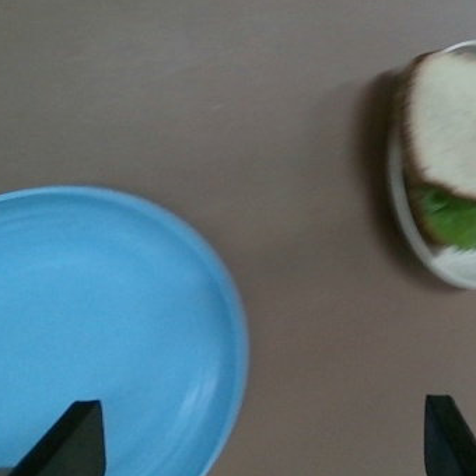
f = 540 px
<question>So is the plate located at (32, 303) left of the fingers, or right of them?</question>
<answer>left</answer>
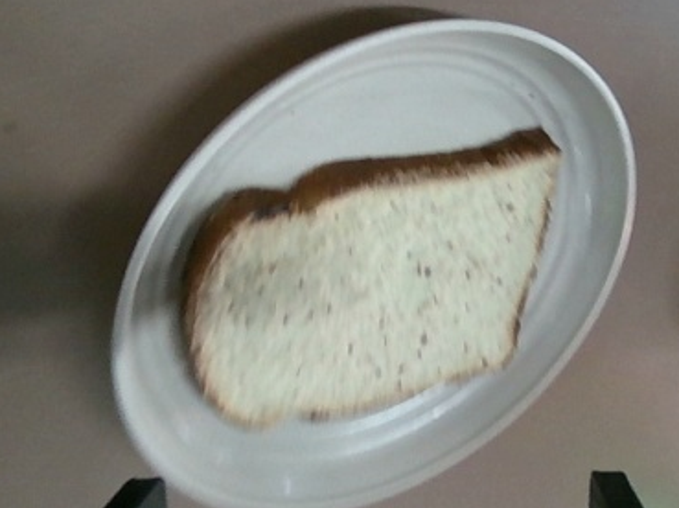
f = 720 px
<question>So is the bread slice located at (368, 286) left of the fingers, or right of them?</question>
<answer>left</answer>
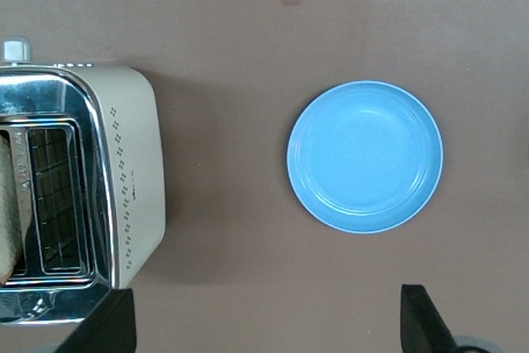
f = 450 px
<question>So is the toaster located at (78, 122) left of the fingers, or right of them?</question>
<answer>left</answer>
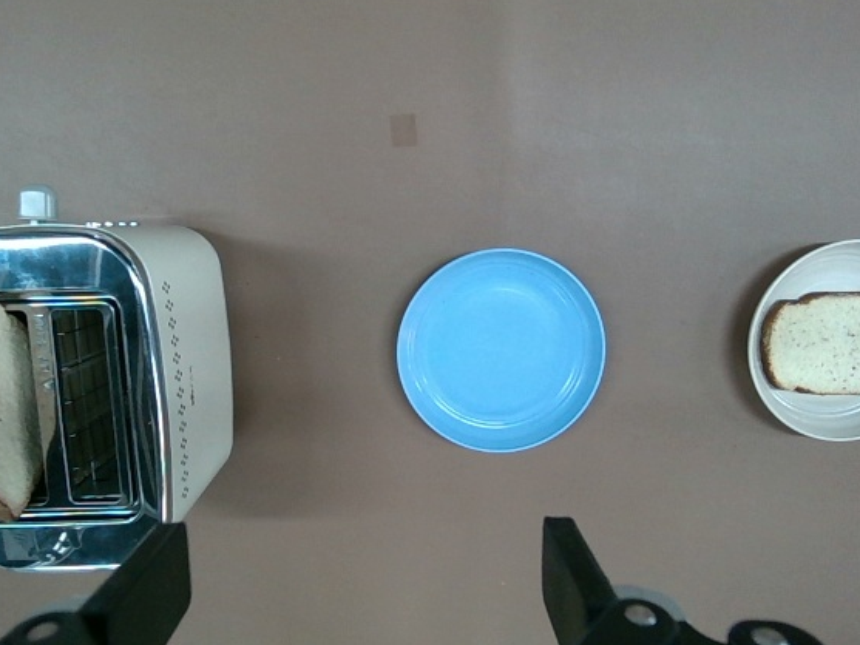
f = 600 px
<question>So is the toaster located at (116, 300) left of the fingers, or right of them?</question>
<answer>left</answer>
